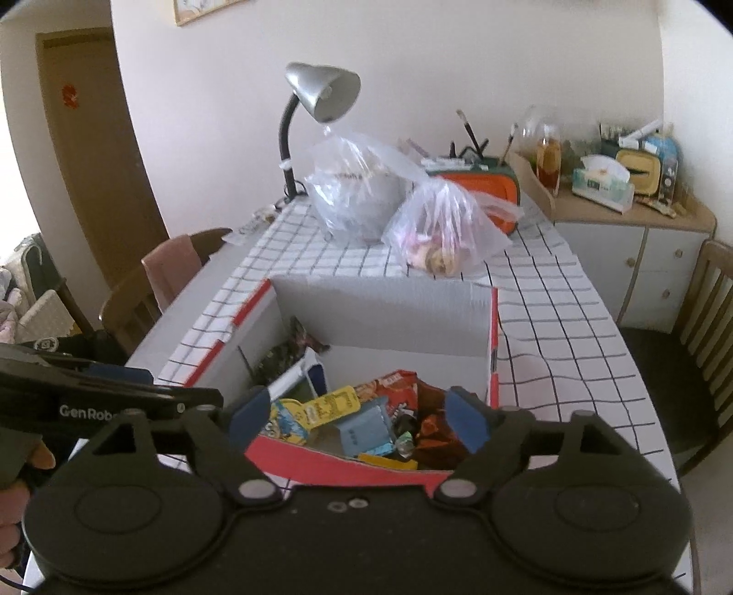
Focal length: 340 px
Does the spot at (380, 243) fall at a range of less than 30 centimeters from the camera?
no
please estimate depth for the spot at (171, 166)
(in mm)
990 millimeters
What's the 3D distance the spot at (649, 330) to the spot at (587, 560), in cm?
108.8 centimeters
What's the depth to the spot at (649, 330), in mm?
740 millimeters
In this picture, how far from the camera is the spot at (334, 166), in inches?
25.1 inches
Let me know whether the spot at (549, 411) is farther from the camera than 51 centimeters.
no
